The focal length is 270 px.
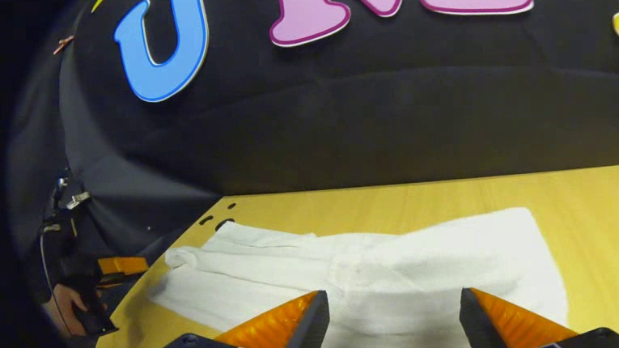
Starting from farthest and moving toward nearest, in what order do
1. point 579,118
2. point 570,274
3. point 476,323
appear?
point 579,118, point 570,274, point 476,323

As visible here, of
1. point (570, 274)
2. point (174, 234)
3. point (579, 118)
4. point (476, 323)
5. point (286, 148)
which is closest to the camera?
point (476, 323)

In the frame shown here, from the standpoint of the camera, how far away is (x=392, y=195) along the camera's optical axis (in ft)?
1.610

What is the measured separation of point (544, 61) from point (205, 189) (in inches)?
33.87

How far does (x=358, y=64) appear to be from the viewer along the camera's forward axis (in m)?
0.345

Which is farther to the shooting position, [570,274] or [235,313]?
[235,313]

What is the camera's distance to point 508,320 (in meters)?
0.074

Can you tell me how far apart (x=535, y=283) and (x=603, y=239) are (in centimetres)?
15.5

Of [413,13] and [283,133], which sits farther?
[283,133]

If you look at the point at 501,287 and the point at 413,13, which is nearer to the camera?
the point at 501,287

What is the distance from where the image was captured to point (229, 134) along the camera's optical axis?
53.6 cm

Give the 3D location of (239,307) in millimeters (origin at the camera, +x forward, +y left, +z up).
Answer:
(324, 116, -210)

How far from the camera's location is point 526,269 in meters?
0.206

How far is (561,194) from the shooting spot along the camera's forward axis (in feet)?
0.937

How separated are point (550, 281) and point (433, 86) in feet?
1.123

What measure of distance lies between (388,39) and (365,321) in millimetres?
409

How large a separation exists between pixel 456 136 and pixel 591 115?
0.267 m

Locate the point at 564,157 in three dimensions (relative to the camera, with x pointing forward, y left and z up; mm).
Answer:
(309, -465, 43)

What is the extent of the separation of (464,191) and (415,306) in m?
0.282

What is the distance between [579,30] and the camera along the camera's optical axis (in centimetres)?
15.6

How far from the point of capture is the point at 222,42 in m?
0.375

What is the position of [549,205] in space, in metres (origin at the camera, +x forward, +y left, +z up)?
(0.283, -0.381, -0.057)

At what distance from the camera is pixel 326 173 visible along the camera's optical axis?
0.537 metres
